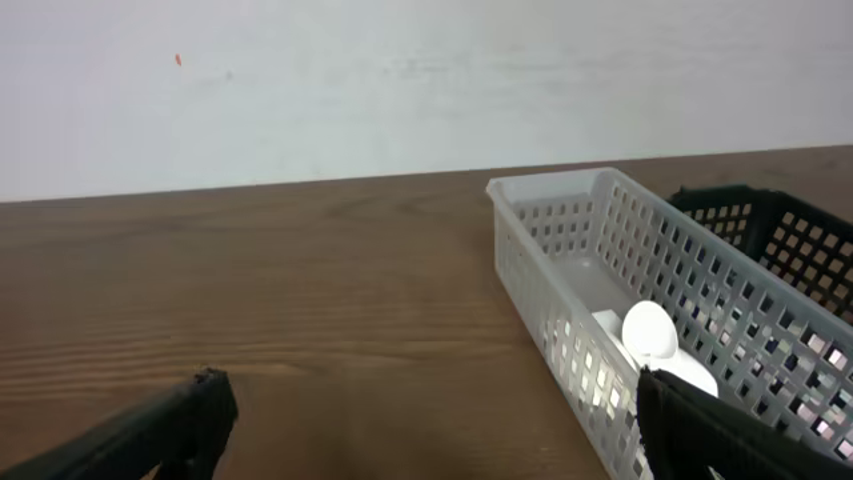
Input: distance from fingertips to the white basket at <585, 267>?
Output: 35.9 centimeters away.
